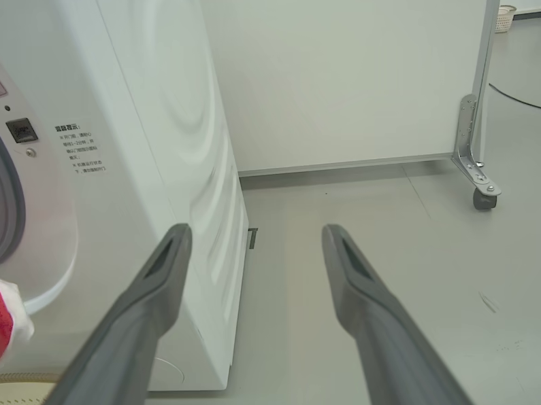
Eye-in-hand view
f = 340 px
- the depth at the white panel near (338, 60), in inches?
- About 32.1 inches
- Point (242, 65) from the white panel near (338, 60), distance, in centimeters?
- About 22.4 centimeters
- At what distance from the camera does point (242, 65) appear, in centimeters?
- About 82.5 centimeters
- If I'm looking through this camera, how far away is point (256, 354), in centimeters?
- About 57.6 centimeters
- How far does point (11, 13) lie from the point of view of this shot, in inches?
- About 8.8 inches
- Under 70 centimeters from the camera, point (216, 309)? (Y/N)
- Y
